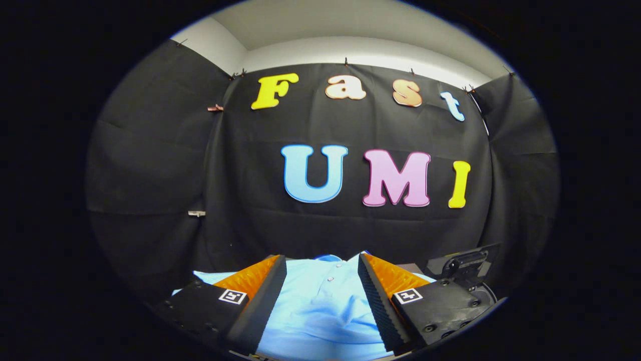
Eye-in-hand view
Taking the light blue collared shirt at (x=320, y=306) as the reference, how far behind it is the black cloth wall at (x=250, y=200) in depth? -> 0.654 m.
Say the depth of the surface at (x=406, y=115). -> 0.794 m.
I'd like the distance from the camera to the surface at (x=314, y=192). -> 0.800 m.
